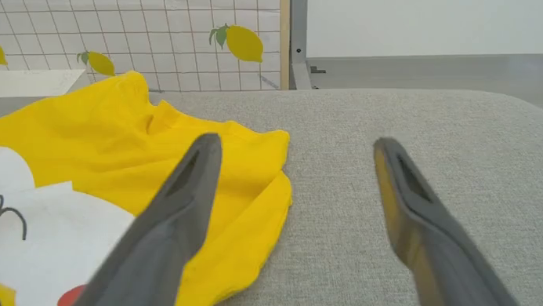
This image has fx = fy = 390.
Comparing how far the point at column 480, row 47 and the white sheet at column 21, row 81 are from the camera, the farther is the point at column 480, row 47.
The distance from the camera to the point at column 244, row 297 comes out to 0.214m.
The point at column 51, row 164 lies at roughly 0.293m from the camera.
The point at column 244, row 297 and the white sheet at column 21, row 81 are 0.872m apart.
In this image, the depth of the point at column 247, row 125 is roughly 0.344m.
Of the point at column 79, row 264 and the point at column 352, row 67, the one sitting further away is the point at column 352, row 67.
